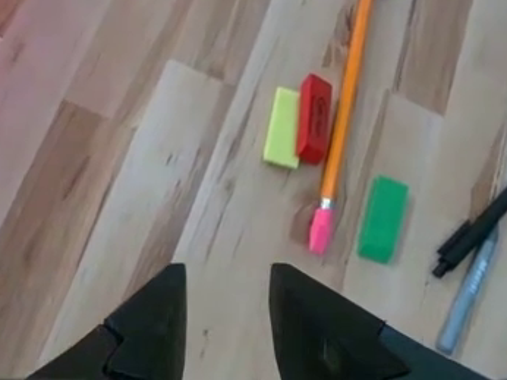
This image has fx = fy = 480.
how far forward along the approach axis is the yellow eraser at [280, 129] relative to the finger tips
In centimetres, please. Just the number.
18.2
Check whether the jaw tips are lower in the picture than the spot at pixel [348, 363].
No
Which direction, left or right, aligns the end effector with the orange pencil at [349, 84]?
right
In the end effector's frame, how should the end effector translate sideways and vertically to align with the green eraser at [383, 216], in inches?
right 4.0 / down 1.8
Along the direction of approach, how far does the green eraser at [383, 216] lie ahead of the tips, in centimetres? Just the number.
16.5
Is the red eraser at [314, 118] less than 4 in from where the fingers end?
No
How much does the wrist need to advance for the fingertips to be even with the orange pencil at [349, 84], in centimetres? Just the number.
20.5
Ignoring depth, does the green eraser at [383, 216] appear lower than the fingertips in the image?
No
